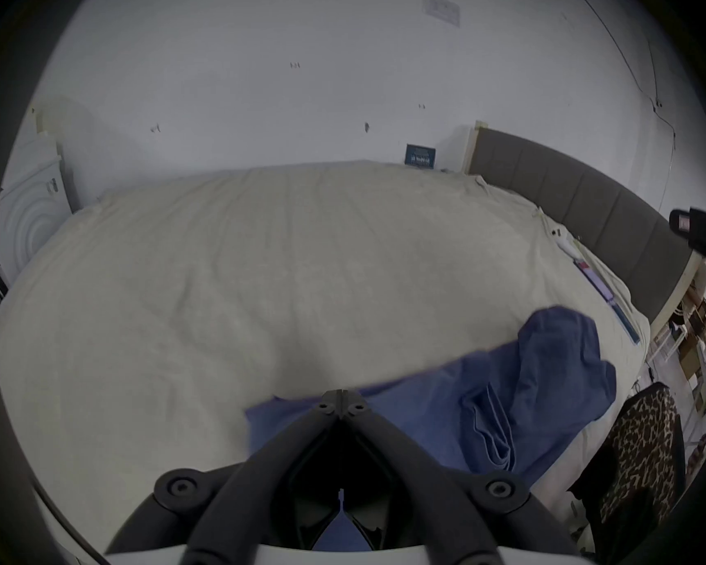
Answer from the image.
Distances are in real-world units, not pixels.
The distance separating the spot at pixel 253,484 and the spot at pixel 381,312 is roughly 23.8 centimeters.
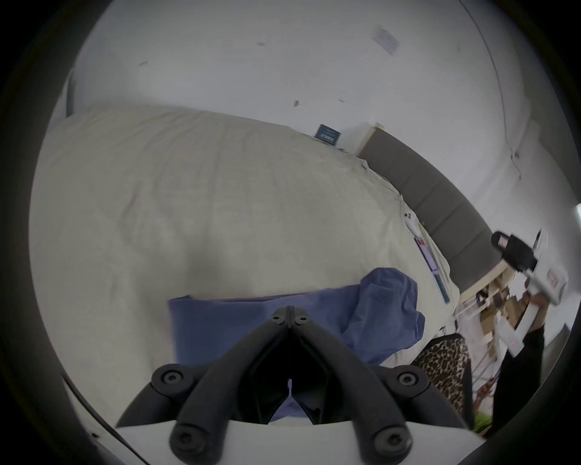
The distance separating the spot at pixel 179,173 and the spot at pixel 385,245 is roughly 55.8 centimeters.
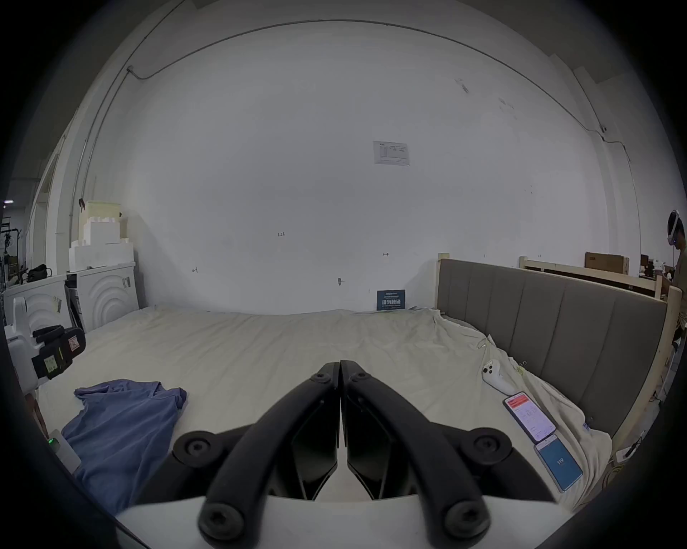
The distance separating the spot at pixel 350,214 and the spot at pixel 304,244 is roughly 31.4 centimeters.
